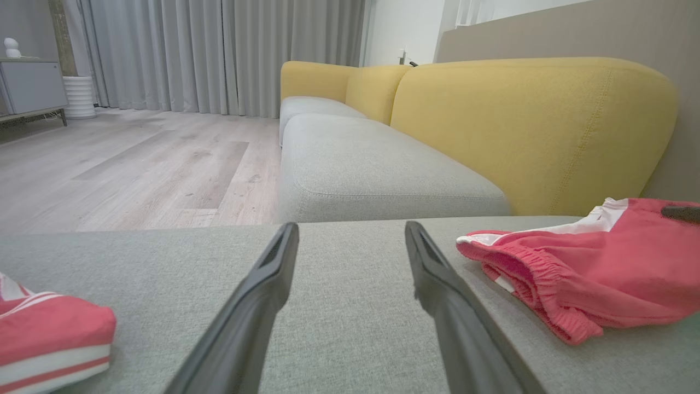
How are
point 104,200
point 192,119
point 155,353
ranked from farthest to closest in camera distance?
point 192,119, point 104,200, point 155,353

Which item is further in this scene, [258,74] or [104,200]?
[258,74]

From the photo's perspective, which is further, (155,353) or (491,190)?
(491,190)

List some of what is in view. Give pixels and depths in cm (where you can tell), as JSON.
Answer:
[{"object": "garment", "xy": [590, 273]}, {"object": "grey cushion", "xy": [350, 306], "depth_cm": 21.3}]

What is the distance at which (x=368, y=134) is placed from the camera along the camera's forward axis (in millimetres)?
1009

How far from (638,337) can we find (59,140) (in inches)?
106.61

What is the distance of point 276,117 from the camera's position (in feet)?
11.057

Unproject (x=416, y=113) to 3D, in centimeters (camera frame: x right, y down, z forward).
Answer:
(31.5, -45.7, 127.1)

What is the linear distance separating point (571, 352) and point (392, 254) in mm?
166

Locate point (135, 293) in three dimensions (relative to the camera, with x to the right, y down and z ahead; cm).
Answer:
(-17.0, 6.6, 20.6)

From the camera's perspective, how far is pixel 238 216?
1.084 metres

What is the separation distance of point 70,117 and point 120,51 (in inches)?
39.16

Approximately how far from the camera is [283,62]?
316.0 centimetres

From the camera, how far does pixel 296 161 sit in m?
0.717

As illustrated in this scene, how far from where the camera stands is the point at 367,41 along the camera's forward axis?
300.2 centimetres

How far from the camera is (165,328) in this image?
0.587 ft

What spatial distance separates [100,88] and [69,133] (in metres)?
1.374

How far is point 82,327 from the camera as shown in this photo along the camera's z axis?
0.461 feet
